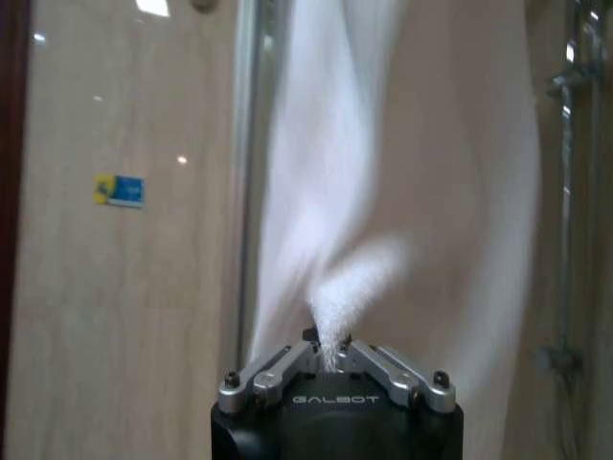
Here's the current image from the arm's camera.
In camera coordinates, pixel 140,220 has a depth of 0.842 m.
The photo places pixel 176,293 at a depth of 0.862 m.
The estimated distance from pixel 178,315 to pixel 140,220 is 0.220 m.
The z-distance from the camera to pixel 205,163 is 0.890 m.
